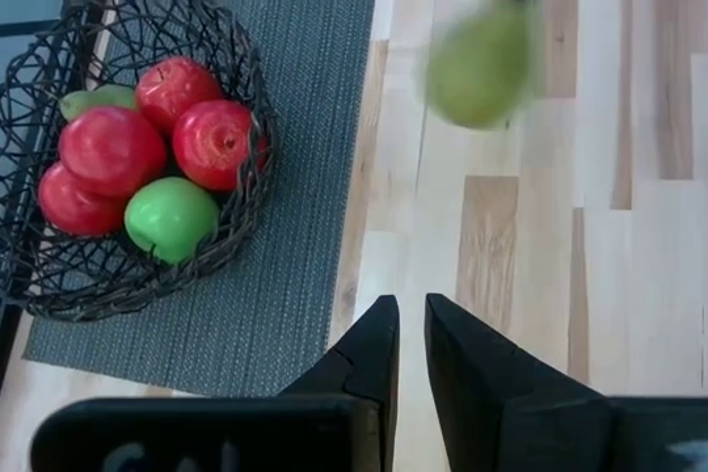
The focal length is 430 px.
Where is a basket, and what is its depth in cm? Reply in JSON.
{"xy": [91, 45], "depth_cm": 55.4}
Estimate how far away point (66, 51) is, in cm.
54.7
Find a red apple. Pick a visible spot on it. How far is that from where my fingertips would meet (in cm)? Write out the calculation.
Where the fingertips would meet: pixel (409, 314), depth ≈ 11.0 cm
Red apple: pixel (177, 84), depth ≈ 39.4 cm
Forward = object depth − fingertip depth = 39.4 − 11.0 = 28.4 cm
Right of the fingertips ≈ -18.9 cm
Down from the fingertips ≈ -16.5 cm
Distance = √(forward² + right² + down²) = √(28.4² + (-18.9)² + (-16.5)²) = 37.9 cm
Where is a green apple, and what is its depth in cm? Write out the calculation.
Location: (172, 211)
Edge pixels: (143, 248), (195, 186)
Size in the image = √((195 − 143)² + (248 − 186)²) = 81 px
True size ≈ 7.1 cm
Depth = focal length × true size / size in the image = 430 × 7.1 / 81 = 37.7 cm
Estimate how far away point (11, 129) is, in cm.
43.6
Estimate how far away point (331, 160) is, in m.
0.423
